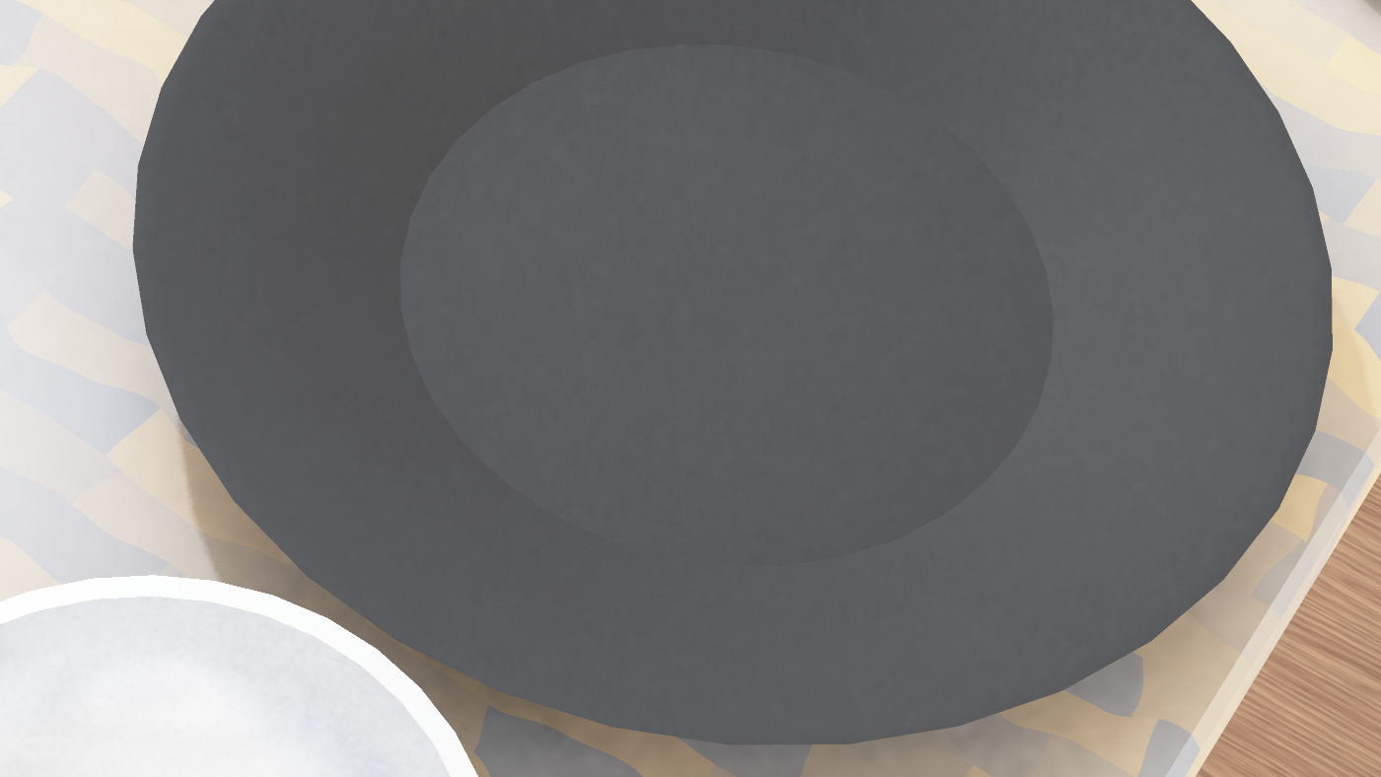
The camera sees the plate seen at (740, 337) at a depth of 426 mm.
In camera coordinates, pixel (406, 171) has a depth of 435 mm.
Pixel (1060, 612) appears at a camera distance of 389 mm.
Relative to the camera, pixel (518, 594) sits at a depth of 386 mm.
The photo places pixel (418, 354) at a depth of 418 mm.
From the viewpoint of this photo, pixel (307, 620) is 369 mm away.
Along the camera's viewing axis, pixel (959, 744) is 395 mm out.
